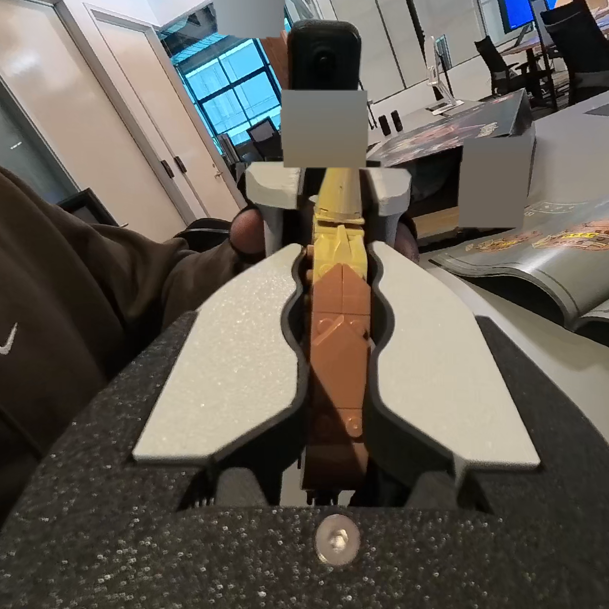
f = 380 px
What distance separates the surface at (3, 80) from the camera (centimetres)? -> 205.8 centimetres
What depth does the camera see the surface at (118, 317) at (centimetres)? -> 36.2 centimetres
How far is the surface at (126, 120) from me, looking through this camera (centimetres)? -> 305.1 centimetres
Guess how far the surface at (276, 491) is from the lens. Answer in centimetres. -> 22.3 centimetres
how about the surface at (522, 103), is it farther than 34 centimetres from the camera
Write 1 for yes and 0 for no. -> 1
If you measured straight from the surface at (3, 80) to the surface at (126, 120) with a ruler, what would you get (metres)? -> 1.049 metres
